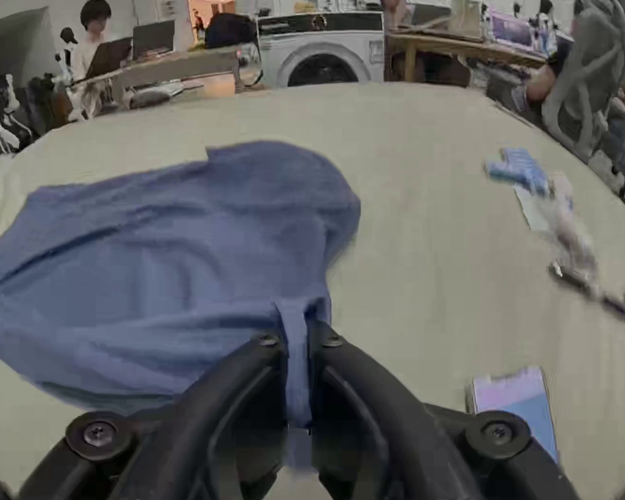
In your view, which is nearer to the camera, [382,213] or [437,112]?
[382,213]

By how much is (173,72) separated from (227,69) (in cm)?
25.1

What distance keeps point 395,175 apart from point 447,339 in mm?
253

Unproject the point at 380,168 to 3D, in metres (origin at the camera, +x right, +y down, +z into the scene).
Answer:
(0.106, -0.122, 0.397)

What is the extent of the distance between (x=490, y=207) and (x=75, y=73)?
209.1 cm

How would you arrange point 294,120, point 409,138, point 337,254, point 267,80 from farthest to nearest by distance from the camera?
point 267,80 > point 294,120 > point 409,138 > point 337,254

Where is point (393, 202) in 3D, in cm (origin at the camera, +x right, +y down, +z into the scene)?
(10.4, -5.8, 33.7)

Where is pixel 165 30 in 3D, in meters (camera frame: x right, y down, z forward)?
(-0.848, -1.234, 1.053)

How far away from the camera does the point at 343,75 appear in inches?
42.28

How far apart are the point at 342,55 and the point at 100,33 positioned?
153.7 cm

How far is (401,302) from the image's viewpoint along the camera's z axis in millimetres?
238

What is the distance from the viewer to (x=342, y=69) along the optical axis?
3.455 ft

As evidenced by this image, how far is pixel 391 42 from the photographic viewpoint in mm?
953

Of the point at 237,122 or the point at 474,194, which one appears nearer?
the point at 474,194

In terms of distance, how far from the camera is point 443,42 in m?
0.864

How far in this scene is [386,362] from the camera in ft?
0.660

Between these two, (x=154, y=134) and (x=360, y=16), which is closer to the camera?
(x=154, y=134)

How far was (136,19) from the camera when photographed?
3376 mm

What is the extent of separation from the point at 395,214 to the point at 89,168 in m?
0.665

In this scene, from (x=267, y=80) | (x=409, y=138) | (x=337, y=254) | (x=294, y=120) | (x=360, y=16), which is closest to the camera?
(x=337, y=254)

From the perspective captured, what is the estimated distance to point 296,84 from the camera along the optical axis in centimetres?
111.6

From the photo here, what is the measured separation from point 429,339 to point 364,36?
4.011 ft

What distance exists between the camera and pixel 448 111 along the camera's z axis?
0.597m
